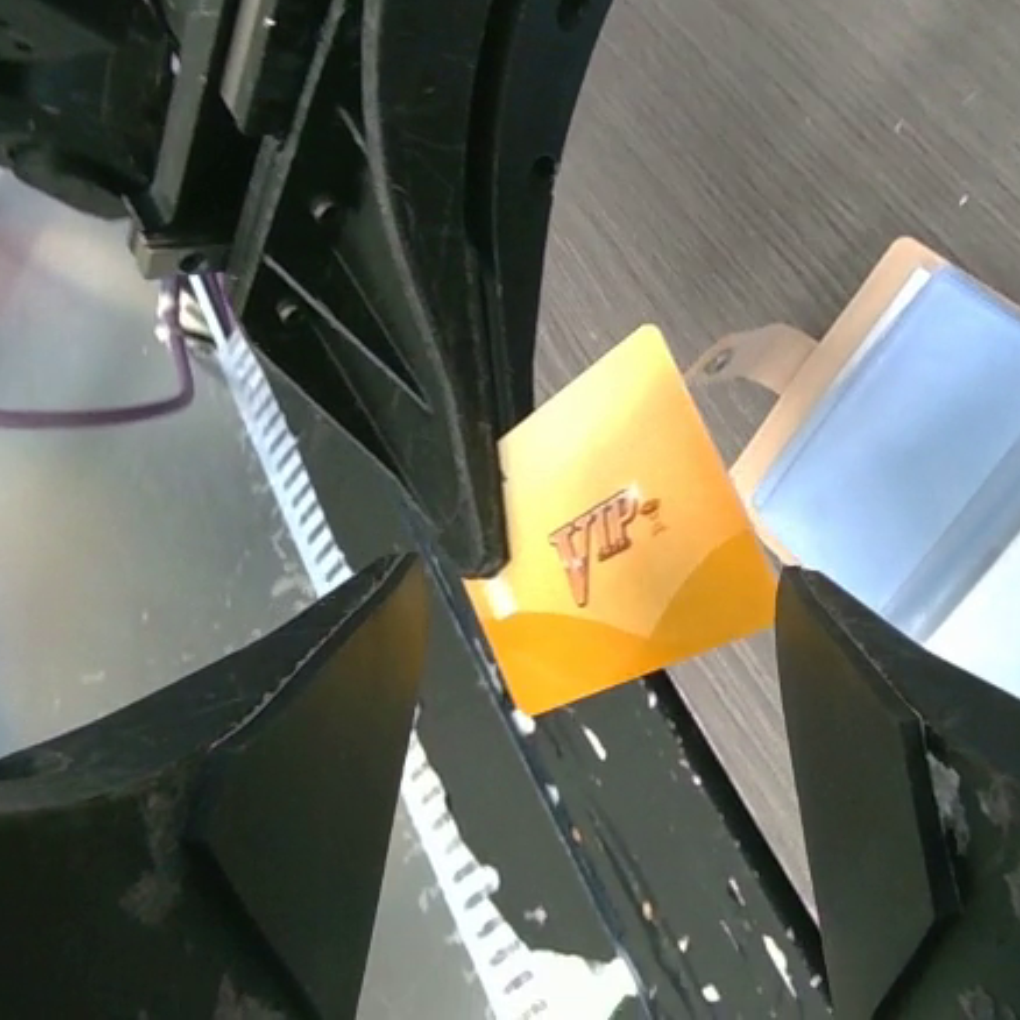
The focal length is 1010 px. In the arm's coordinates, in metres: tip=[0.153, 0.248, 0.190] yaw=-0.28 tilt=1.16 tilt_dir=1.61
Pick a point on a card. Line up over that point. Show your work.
Card: pixel (636, 583)
Going straight down, the gripper lands at: (693, 587)
Error right in the image ≈ -0.014 m
Error up in the image ≈ 0.001 m
Image right, in the arm's axes = (cos(yaw), sin(yaw)) = (cos(-0.28), sin(-0.28)) = (0.961, -0.276)
Image up, in the arm's axes = (-sin(yaw), cos(yaw)) = (0.276, 0.961)
Move = error right × image right + error up × image up = -0.014 × (0.961, -0.276) + 0.001 × (0.276, 0.961) = (-0.013, 0.005) m
Target = tip + move = (0.153, 0.248) + (-0.013, 0.005) = (0.140, 0.253) m
Distance to move = √((-0.013)² + 0.005²) = 0.014 m
Lined up already (within 0.02 m)? 0.014 < 0.02, so yes
